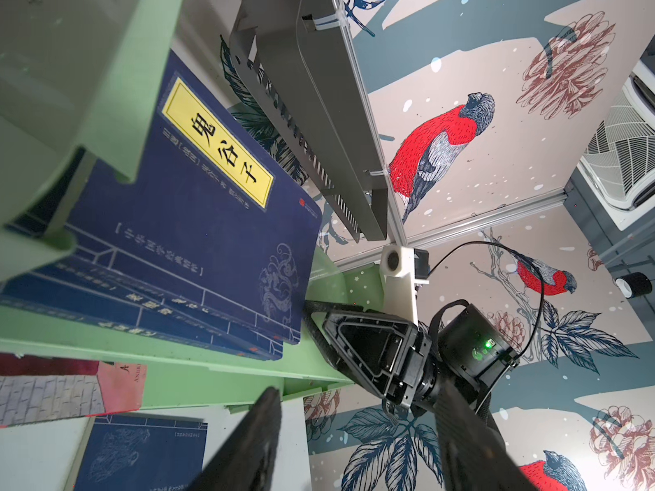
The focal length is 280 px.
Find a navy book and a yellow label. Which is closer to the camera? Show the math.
Navy book: pixel (143, 454), depth ≈ 37.0 cm
Yellow label: pixel (184, 109), depth ≈ 16.2 cm
Comparison: 16.2 < 37.0
Answer: yellow label
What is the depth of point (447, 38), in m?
0.417
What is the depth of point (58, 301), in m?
0.106
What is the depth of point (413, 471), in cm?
73.7
